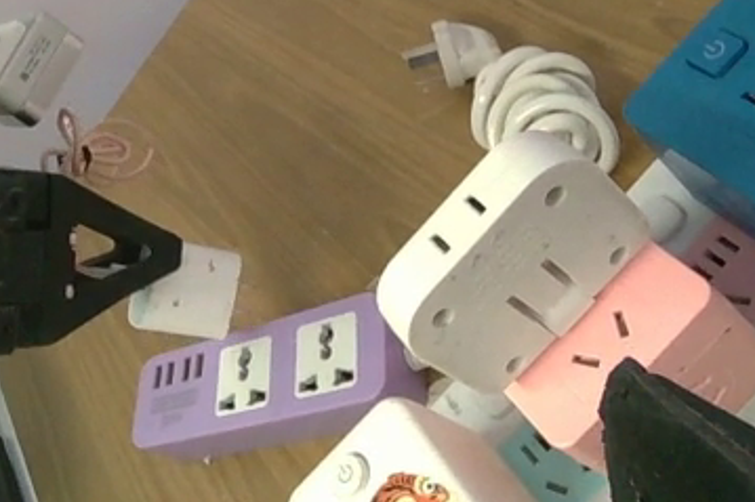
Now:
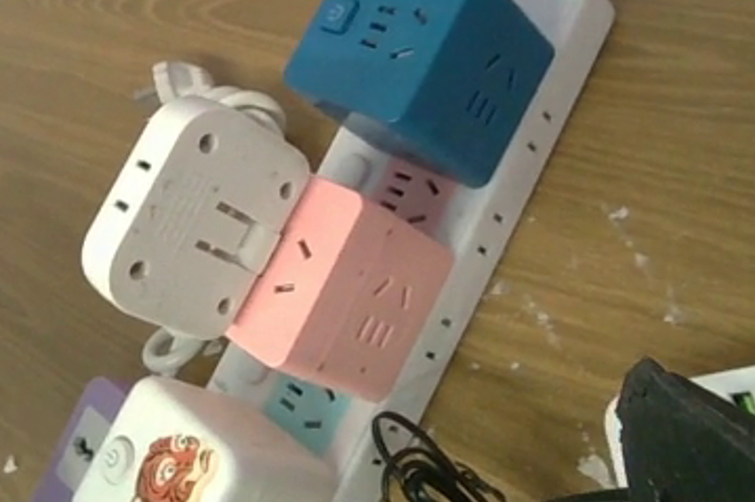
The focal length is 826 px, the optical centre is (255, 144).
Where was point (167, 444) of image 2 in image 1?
[410, 482]
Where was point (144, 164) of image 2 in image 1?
[475, 204]
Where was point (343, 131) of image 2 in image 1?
[660, 166]
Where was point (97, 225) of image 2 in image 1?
[407, 255]
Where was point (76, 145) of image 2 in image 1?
[322, 86]
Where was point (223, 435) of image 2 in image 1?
[476, 496]
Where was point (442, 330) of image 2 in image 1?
hidden
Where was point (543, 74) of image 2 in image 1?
out of view
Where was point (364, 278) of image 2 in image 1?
[683, 374]
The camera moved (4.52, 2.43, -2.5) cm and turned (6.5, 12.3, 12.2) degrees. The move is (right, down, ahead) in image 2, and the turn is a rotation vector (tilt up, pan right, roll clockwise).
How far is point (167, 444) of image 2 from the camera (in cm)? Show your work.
In image 1: (410, 482)
Lens distortion: small
Corrected for the turn = (410, 482) rotated by (-6.5, -12.3, -12.2) degrees = (315, 562)
Parallax in x = 315 − 167 = 148 px
Pixels from centre = 315 − 255 = 60 px
Depth = (focal length × move right − pixels from centre × move ahead) ÷ parallax = (826 × 4.52 − 60 × (-2.5)) ÷ 148 = (3733.52 − (-150)) ÷ 148 = 3883.52 ÷ 148 = 26.2 cm
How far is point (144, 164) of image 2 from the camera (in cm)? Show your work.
In image 1: (475, 204)
Lens distortion: small
Corrected for the turn = (475, 204) rotated by (-6.5, -12.3, -12.2) degrees = (313, 267)
Parallax in x = 313 − 144 = 169 px
Pixels from centre = 313 − 255 = 58 px
Depth = (focal length × move right − pixels from centre × move ahead) ÷ parallax = (826 × 4.52 − 58 × (-2.5)) ÷ 169 = (3733.52 − (-145)) ÷ 169 = 3878.52 ÷ 169 = 22.9 cm
